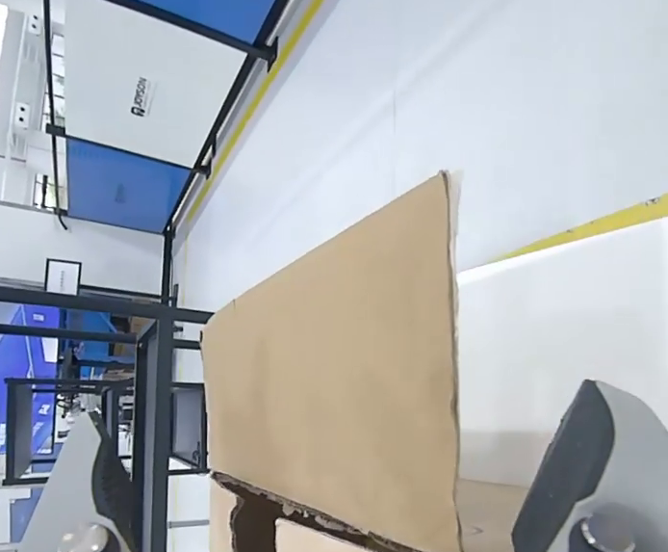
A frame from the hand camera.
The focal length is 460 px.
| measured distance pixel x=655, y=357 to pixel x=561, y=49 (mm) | 1087 |
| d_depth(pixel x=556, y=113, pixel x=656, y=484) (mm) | 1020 |
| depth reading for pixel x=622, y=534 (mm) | 63 |
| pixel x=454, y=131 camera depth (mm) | 1395 |
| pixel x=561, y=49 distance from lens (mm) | 1111 |
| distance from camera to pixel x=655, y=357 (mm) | 235 |
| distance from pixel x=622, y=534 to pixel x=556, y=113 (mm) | 1189 |
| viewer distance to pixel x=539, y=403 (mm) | 293 |
